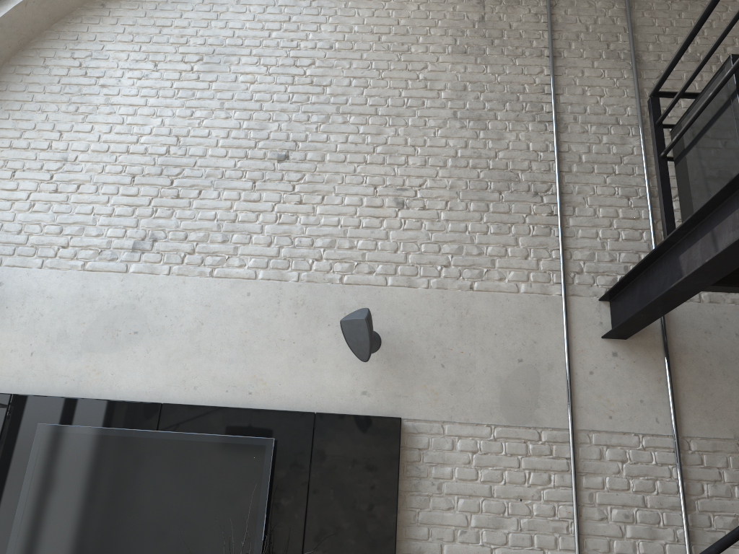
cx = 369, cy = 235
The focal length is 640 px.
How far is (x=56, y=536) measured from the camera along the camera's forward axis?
3311 mm

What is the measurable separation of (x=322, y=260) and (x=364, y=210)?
42cm

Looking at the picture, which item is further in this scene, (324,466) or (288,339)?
(288,339)

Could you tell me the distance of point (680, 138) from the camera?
9.69ft

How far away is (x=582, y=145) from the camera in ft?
14.0

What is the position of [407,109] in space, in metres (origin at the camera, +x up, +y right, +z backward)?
(0.87, 0.26, -4.41)

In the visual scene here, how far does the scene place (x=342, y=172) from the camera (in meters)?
4.25

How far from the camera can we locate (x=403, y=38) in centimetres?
464

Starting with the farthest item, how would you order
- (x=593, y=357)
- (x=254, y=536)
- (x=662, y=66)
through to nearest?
(x=662, y=66) > (x=593, y=357) > (x=254, y=536)

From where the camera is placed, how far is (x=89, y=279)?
4002 mm

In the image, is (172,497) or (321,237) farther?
(321,237)

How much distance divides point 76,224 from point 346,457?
2296 mm

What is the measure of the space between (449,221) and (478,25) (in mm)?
1580

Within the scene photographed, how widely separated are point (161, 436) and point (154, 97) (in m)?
2.34

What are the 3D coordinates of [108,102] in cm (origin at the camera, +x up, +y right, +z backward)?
(94, -184, -451)

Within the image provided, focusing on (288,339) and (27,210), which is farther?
(27,210)

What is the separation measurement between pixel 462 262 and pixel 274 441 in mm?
1538

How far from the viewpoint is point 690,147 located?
2935 mm

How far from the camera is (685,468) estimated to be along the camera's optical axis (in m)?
3.51

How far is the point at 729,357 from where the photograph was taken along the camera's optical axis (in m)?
3.72

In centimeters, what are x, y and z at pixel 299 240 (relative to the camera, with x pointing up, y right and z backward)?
(-3, -44, -407)

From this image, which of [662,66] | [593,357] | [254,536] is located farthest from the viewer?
[662,66]

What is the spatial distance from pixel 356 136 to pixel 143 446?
2317mm
